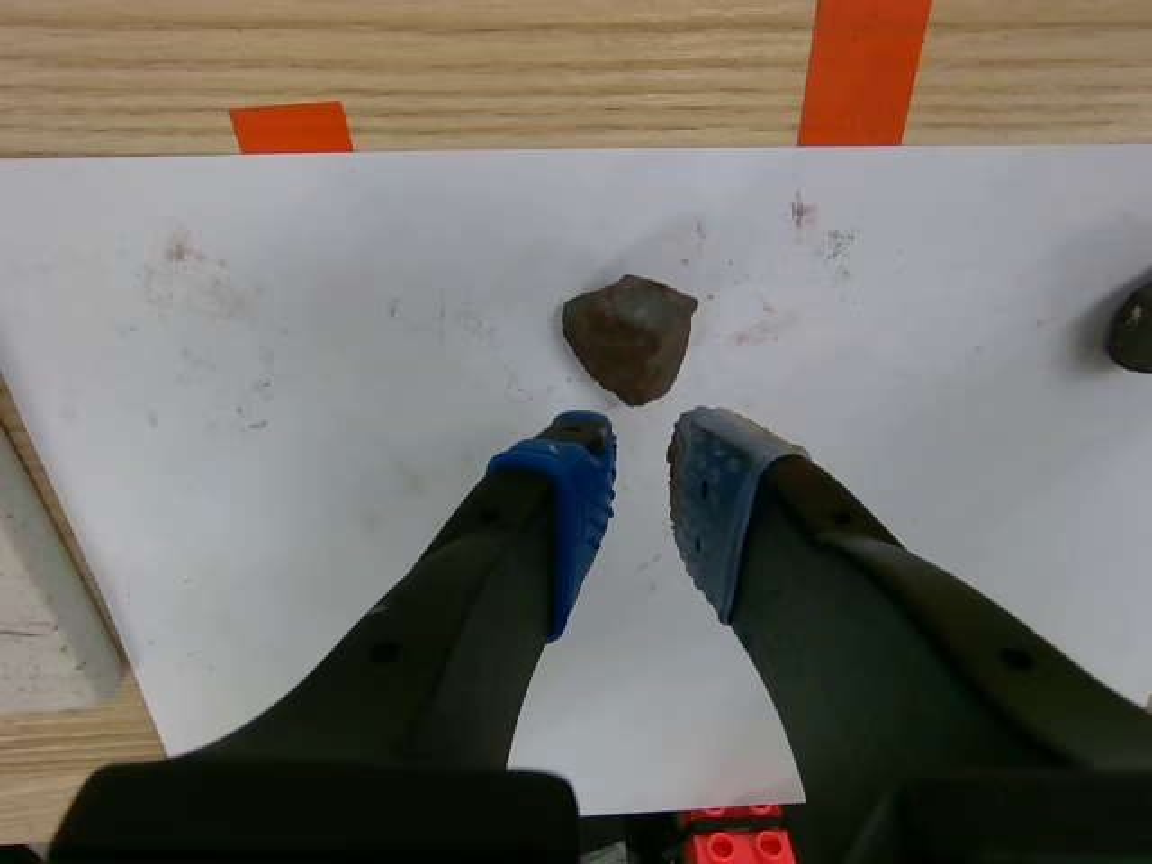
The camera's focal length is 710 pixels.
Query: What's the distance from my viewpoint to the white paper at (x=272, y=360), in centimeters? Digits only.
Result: 14.6
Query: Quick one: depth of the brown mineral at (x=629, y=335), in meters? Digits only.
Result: 0.129
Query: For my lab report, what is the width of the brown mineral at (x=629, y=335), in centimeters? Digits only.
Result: 2.6
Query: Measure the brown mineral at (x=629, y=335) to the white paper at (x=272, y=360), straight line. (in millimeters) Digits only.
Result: 75
